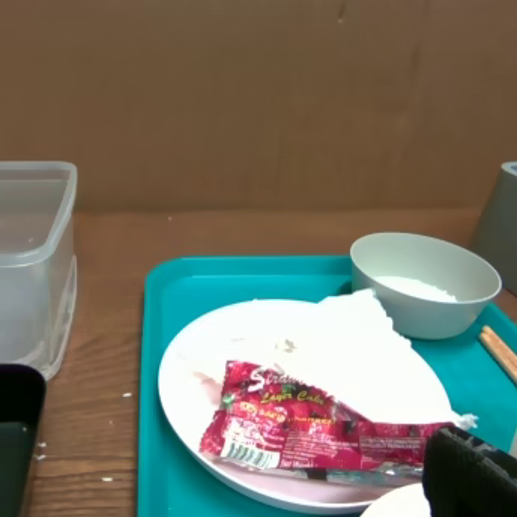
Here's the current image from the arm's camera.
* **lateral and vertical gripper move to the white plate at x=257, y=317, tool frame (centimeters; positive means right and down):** (5.0, 12.9)
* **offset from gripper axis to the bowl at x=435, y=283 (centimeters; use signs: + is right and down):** (21.9, 13.1)
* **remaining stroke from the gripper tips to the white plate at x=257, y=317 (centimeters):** 25.9
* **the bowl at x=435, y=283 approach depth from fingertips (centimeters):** 32.2
